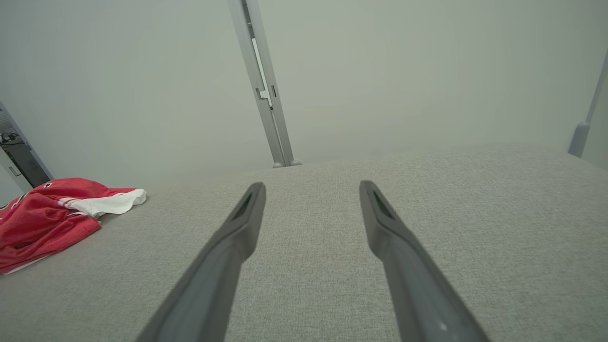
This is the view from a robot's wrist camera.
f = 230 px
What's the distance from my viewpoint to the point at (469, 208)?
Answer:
Approximately 28.0 cm.
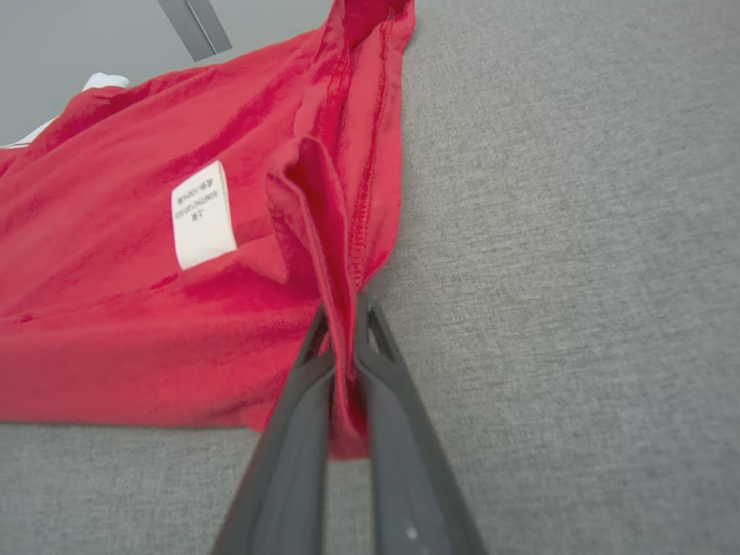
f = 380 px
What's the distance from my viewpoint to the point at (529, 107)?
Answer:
Approximately 16.5 cm.
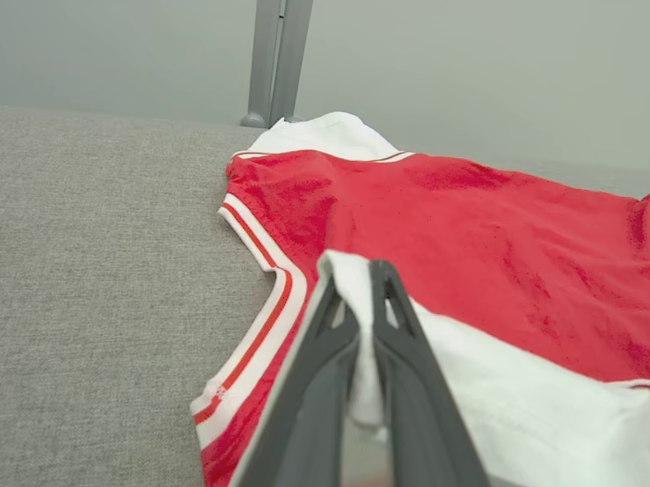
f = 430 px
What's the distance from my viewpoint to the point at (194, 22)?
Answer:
Approximately 58.4 cm.
